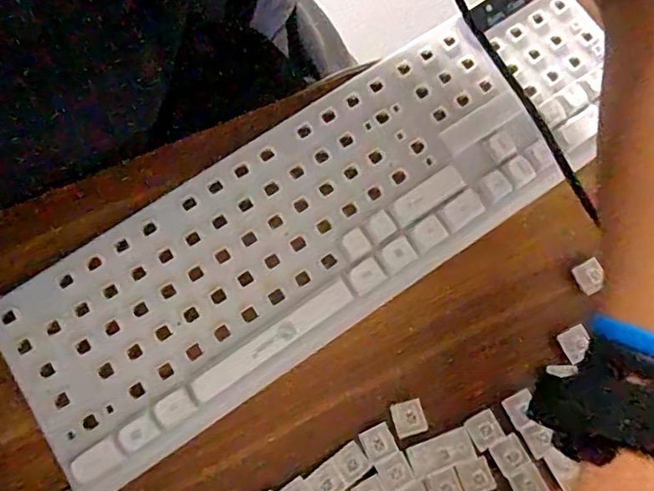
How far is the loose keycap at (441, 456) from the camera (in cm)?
30.9
